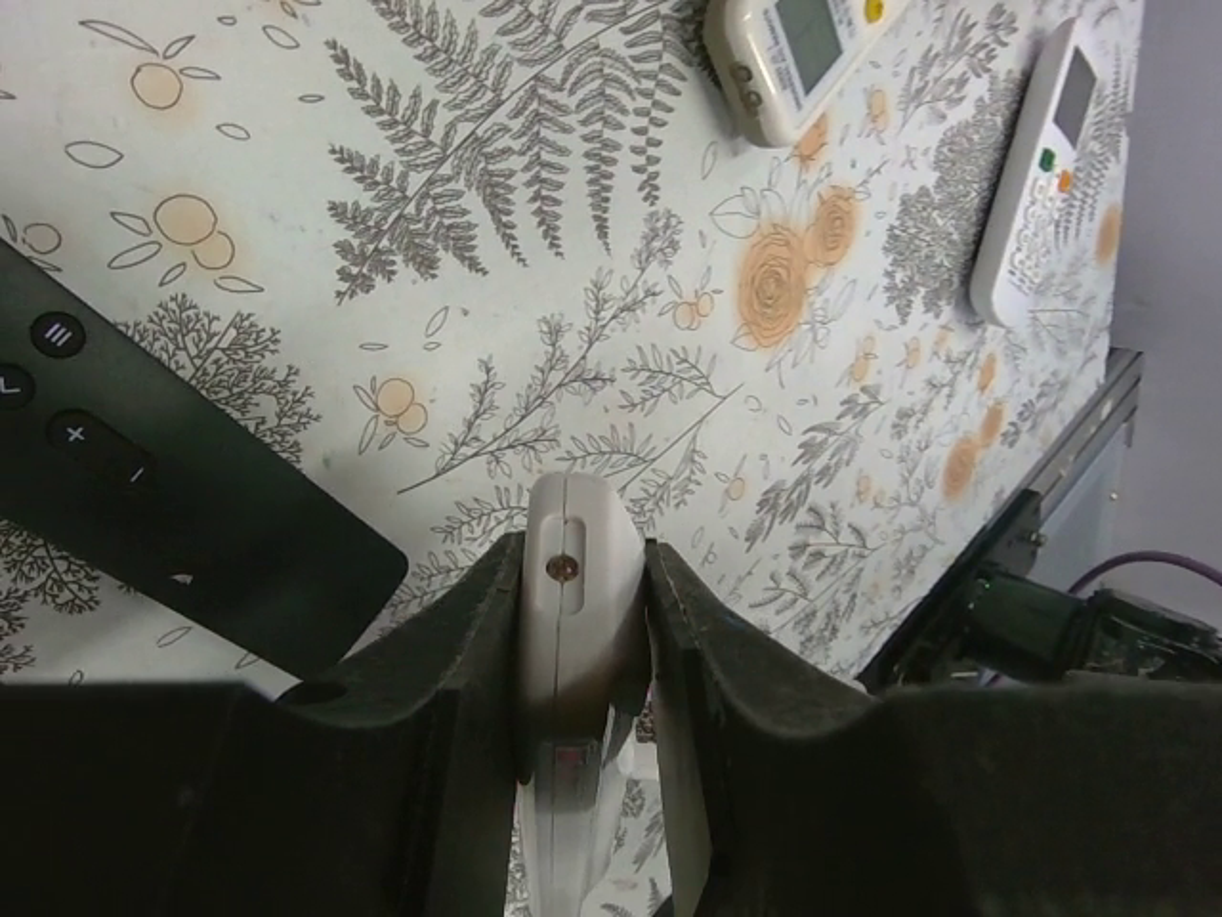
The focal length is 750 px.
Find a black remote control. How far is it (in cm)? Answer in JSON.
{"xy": [125, 467], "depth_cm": 14.0}
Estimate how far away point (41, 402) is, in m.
0.129
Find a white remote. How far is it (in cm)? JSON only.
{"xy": [1037, 176], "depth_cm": 35.5}
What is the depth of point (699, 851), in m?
0.077
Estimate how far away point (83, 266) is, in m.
0.139
